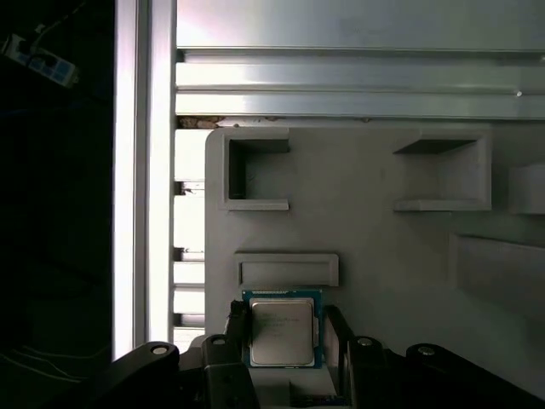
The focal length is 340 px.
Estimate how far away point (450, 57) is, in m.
0.199
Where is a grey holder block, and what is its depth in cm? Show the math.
Location: (260, 270)
Opposite edges: (236, 270), (338, 270)
Size in the image = 338 − 236 = 102 px
Real size ≈ 5.6 cm
Distance from the camera = focal length × real size / size in the image = 340 × 5.6 / 102 = 18.7 cm
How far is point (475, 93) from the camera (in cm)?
19.9
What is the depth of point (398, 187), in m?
0.193
